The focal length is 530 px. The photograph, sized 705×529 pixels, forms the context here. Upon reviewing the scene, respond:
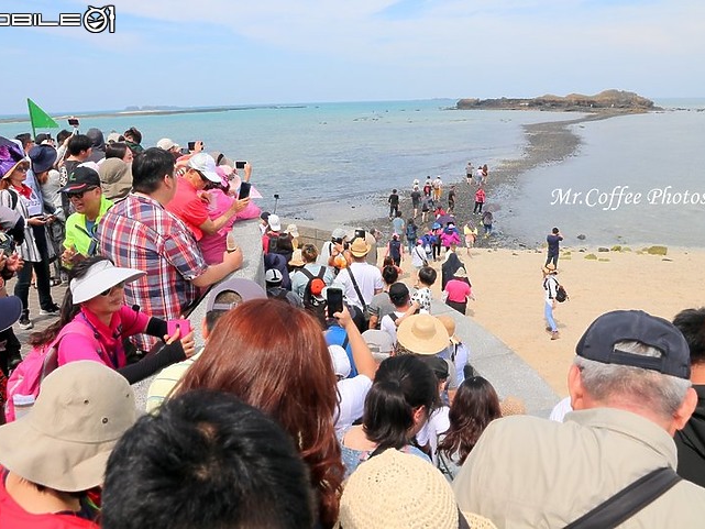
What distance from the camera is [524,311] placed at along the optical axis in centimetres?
1354

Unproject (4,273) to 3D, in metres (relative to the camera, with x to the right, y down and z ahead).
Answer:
(-2.87, 0.07, 4.33)

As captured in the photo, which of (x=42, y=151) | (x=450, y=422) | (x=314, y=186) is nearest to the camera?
(x=450, y=422)

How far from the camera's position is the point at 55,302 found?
251 inches

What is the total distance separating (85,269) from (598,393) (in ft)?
8.16

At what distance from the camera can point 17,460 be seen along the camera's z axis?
1.54 m

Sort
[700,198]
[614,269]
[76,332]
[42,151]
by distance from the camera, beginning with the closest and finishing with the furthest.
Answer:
1. [76,332]
2. [42,151]
3. [614,269]
4. [700,198]

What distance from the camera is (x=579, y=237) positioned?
26.8 meters

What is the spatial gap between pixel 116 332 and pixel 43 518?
153cm

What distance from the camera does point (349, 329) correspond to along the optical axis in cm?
344

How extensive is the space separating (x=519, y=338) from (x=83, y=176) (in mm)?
9686

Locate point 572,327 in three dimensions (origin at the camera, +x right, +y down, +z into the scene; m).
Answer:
(5.15, 1.47, 12.30)

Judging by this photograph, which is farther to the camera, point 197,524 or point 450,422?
point 450,422

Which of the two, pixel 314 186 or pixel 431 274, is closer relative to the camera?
pixel 431 274

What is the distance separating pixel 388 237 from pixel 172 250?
23.3 m

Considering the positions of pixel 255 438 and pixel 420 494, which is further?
pixel 420 494

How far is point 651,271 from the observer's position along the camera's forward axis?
18.3 meters

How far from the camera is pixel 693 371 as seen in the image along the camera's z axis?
264 cm

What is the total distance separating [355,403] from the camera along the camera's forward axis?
3.22 meters

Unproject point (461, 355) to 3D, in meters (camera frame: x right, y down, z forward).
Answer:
(1.14, 0.96, 5.51)

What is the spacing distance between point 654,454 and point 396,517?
2.85ft

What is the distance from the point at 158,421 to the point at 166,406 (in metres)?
0.05

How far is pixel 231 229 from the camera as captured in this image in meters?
5.69
